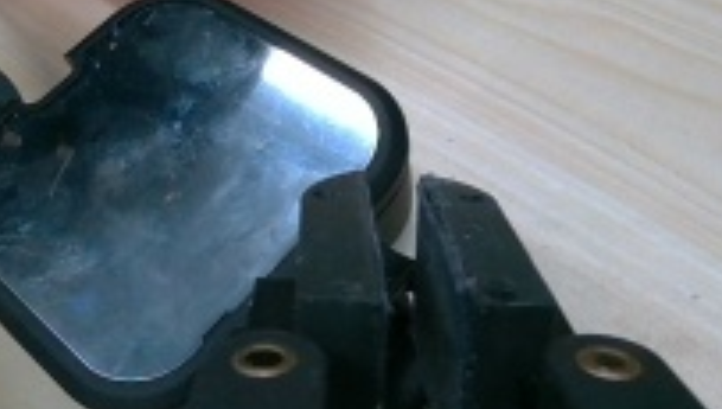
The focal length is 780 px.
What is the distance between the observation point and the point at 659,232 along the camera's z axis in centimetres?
21.4

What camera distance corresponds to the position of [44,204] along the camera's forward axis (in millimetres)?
133

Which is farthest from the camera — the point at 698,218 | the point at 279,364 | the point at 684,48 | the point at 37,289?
the point at 684,48

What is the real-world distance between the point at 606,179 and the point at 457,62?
0.062 m

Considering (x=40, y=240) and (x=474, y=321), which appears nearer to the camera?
(x=474, y=321)

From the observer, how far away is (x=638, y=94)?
0.238 metres

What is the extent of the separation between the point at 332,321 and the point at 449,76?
0.611 ft

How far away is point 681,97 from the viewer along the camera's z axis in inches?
9.28

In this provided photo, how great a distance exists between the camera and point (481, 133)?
0.238m

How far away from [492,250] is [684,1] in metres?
0.205

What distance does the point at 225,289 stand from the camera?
0.354 ft

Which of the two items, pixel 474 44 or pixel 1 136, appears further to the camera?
pixel 474 44

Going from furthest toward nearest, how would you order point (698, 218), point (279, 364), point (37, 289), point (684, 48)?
point (684, 48) > point (698, 218) > point (37, 289) > point (279, 364)

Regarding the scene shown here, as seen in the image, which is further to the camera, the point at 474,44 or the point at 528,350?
the point at 474,44

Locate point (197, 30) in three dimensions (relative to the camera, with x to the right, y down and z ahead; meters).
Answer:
(-0.032, -0.034, 0.151)

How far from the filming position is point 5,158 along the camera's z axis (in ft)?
0.460

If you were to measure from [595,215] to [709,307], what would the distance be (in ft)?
0.123

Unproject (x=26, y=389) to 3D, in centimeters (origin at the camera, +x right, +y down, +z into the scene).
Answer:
(-9.3, 5.2, 21.2)

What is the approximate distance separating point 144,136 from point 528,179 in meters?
0.125

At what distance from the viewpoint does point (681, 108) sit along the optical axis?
23.4cm

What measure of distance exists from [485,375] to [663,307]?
14.2 centimetres

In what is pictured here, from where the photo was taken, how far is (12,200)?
135 mm

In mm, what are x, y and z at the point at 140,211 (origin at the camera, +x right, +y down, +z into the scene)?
(-38, 1, 130)
